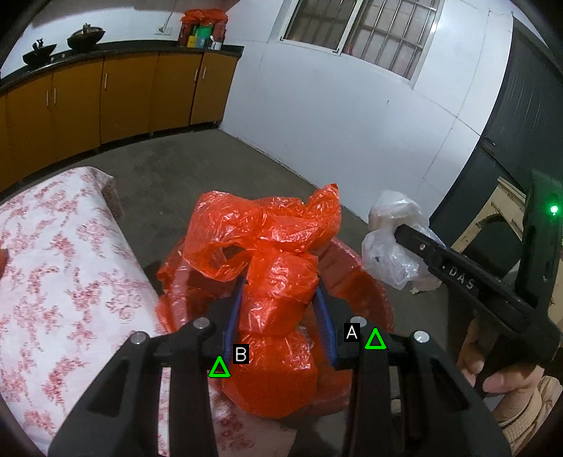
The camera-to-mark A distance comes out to 6.4 centimeters.
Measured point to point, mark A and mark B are 5.5 centimeters apart.
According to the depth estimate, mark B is 6.0 centimeters from the camera.
